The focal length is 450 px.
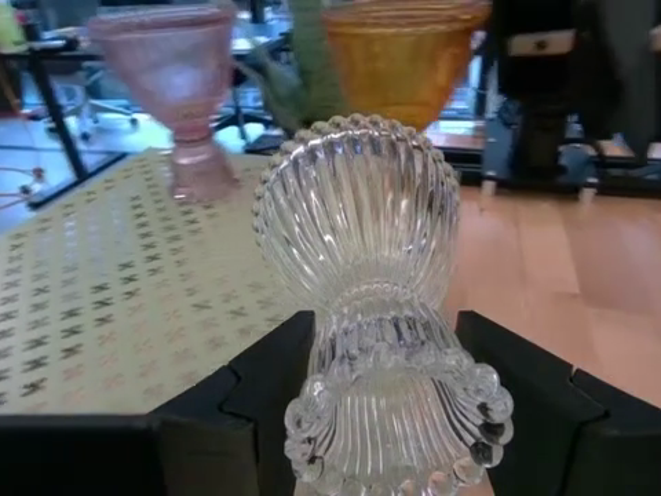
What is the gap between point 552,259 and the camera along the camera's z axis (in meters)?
0.405

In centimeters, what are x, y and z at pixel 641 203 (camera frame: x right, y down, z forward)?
(34.3, -4.9, 47.8)

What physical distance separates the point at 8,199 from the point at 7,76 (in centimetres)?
140.3

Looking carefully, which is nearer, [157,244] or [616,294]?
[157,244]

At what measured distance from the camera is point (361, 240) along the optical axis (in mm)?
115

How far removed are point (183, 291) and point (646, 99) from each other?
21.6 centimetres

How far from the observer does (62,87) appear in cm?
316.0

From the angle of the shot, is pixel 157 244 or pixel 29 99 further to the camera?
pixel 29 99

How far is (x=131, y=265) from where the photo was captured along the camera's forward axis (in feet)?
0.651

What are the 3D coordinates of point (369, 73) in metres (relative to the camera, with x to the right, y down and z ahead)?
(0.016, -0.071, 0.181)

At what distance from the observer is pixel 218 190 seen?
24.9 centimetres

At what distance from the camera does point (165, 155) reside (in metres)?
0.305

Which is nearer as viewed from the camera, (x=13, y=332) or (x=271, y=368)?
(x=271, y=368)

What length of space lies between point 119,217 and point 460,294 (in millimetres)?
265

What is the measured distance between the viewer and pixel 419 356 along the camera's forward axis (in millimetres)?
75

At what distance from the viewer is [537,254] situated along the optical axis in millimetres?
412

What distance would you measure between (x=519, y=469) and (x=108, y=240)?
205 mm
